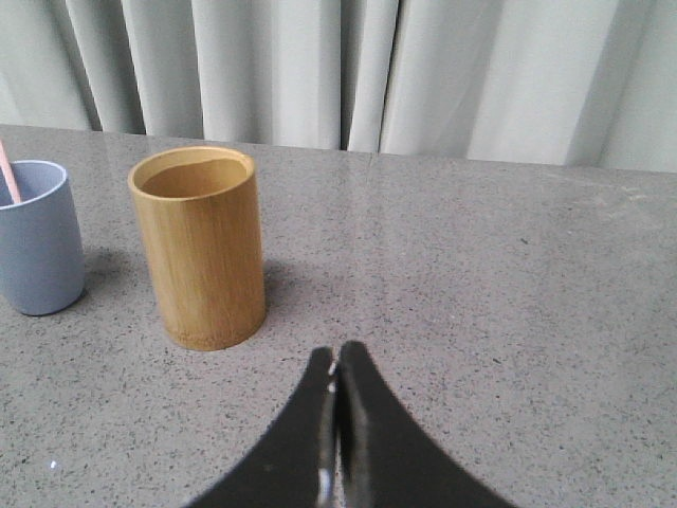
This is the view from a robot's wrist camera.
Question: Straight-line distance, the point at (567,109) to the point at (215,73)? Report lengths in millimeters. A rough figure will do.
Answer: ~437 millimeters

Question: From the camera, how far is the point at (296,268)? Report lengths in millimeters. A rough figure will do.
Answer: ~472 millimeters

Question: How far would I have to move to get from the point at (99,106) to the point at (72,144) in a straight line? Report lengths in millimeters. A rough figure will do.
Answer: ~68 millimeters

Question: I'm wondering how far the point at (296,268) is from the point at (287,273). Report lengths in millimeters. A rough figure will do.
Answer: ~12 millimeters

